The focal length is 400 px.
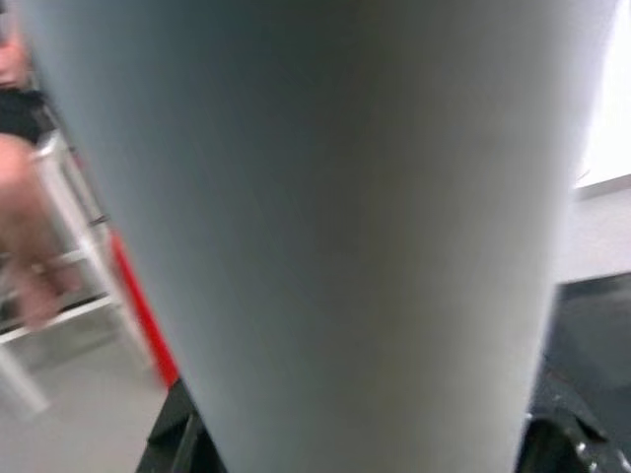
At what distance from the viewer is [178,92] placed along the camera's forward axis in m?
0.044

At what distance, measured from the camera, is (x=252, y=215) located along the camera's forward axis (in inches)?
1.86

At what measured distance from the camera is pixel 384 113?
0.149 feet

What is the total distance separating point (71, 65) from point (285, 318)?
38 mm

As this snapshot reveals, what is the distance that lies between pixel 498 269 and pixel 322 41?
34mm

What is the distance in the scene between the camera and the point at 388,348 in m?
0.052

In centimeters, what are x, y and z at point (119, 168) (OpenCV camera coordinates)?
(-2.4, -0.8, 4.9)

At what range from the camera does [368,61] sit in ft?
0.145

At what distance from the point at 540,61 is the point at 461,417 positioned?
0.163 ft

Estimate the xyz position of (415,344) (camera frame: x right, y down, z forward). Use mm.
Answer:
(13, 15, 52)

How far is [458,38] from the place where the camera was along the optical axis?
1.79 inches

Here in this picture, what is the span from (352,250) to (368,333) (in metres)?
0.011

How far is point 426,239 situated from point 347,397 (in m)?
0.024

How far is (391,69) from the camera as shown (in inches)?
1.77

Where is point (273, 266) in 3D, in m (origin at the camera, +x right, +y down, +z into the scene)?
(-0.005, 0.004, 0.049)

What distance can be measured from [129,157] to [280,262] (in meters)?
0.022

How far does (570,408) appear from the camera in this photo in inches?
2.66

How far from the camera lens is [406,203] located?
4.6 centimetres
